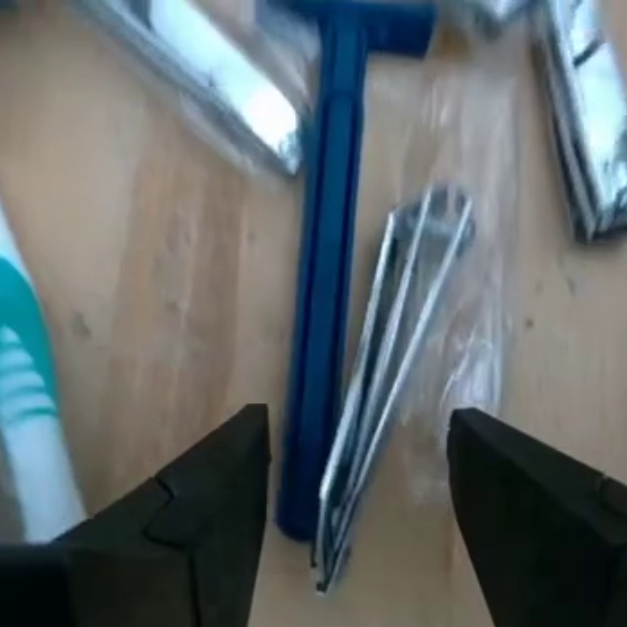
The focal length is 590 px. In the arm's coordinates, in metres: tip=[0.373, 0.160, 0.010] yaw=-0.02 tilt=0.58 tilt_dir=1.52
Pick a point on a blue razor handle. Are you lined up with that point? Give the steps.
Blue razor handle: pixel (318, 308)
Going straight down, the gripper lands at: (356, 427)
Error right in the picture ≈ -0.007 m
Error up in the picture ≈ 0.022 m
Picture right, in the arm's axes = (cos(yaw), sin(yaw)) = (cos(-0.02), sin(-0.02)) = (1.000, -0.020)
Picture up, in the arm's axes = (-sin(yaw), cos(yaw)) = (0.020, 1.000)
Move = error right * picture right + error up * picture up = -0.007 * (1.000, -0.020) + 0.022 * (0.020, 1.000) = (-0.007, 0.022) m
Goal = tip + move = (0.373, 0.160) + (-0.007, 0.022) = (0.366, 0.182) m
Length of the move = sqrt((-0.007)^2 + 0.022^2) = 0.023 m
Lined up (within 0.02 m)? 0.023 >= 0.02, so no
